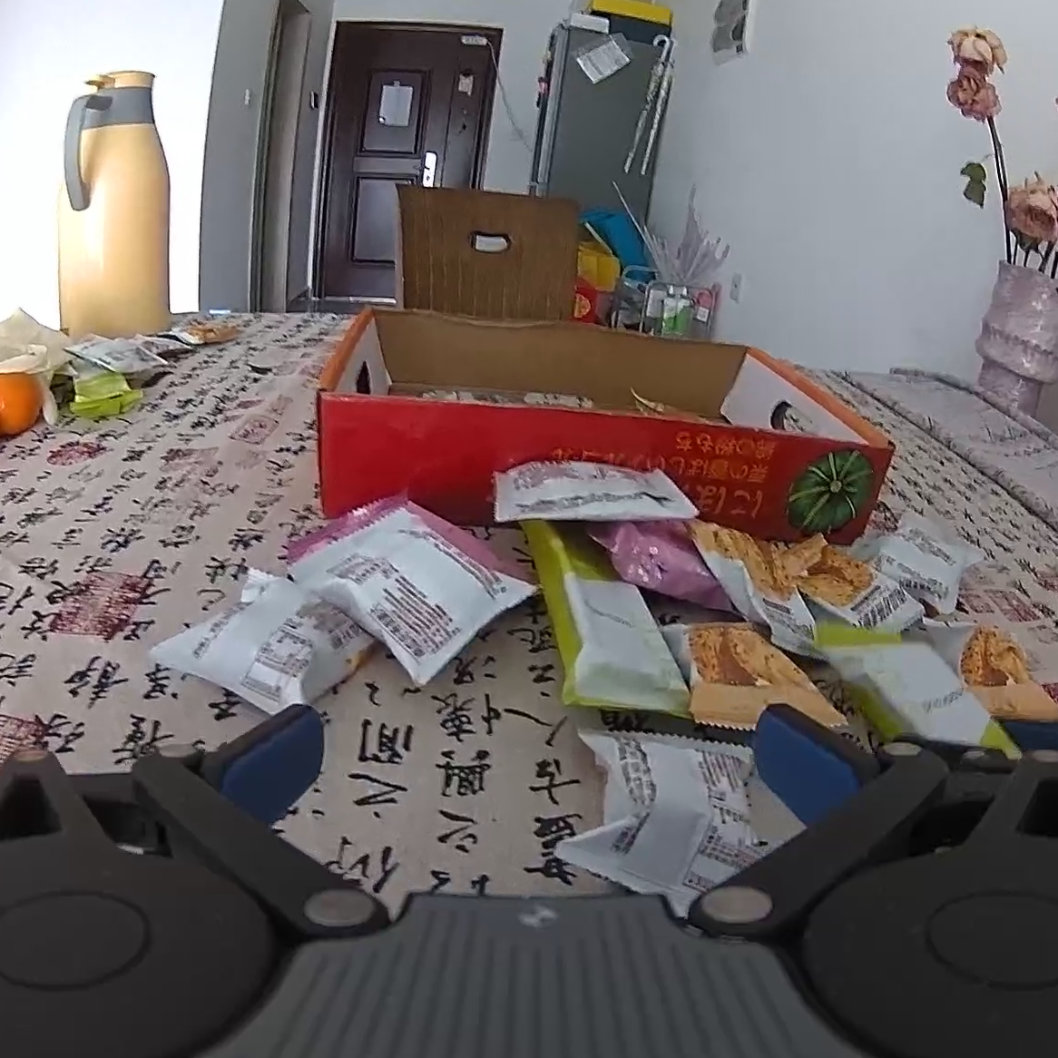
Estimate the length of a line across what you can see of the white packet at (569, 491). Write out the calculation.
Physical span ≈ 8.4 cm
Endpoints: (495, 492), (680, 491)
Span in the image = sqrt((680 - 495)^2 + (492 - 491)^2) = 185 px
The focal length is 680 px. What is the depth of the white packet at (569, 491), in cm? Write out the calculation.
Depth = focal length * physical span / span in the image = 680 * 8.4 / 185 = 30.9 cm
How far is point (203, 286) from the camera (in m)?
2.507
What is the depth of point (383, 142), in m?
4.048
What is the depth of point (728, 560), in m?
0.282
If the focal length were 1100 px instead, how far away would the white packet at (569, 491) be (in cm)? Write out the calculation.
Depth = focal length * physical span / span in the image = 1100 * 8.4 / 185 = 49.9 cm
